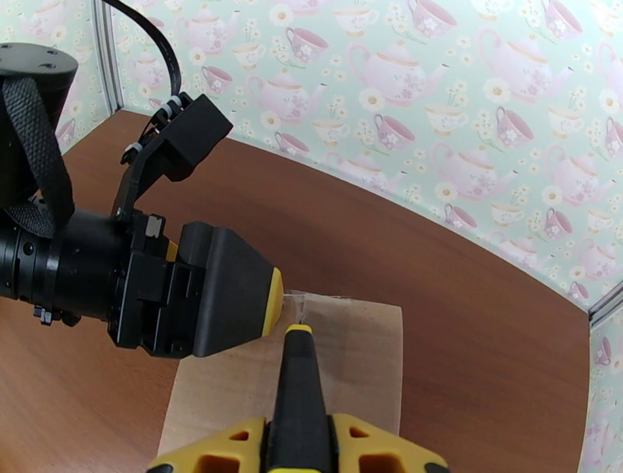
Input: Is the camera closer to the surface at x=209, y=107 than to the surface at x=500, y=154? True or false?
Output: True.
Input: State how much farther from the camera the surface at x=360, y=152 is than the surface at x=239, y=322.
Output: 36.1 cm farther.
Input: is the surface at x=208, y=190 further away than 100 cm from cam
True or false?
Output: False.
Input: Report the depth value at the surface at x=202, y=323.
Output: 14.2 cm or so.
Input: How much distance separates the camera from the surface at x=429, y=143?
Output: 44.4 cm, roughly.
